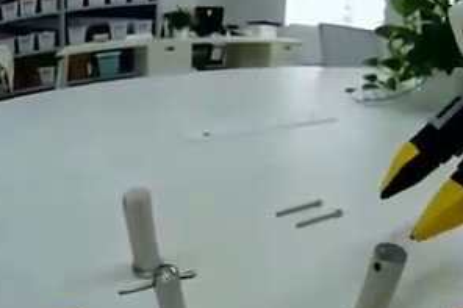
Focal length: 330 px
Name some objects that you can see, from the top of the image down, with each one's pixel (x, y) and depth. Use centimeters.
green potted plant: [180, 21]; 295.8 cm
white storage bin: [143, 28]; 423.0 cm
white storage bin: [75, 35]; 382.6 cm
white storage bin: [46, 39]; 364.0 cm
white storage bin: [25, 42]; 351.3 cm
white chair: [341, 46]; 140.5 cm
white storage bin: [46, 74]; 380.0 cm

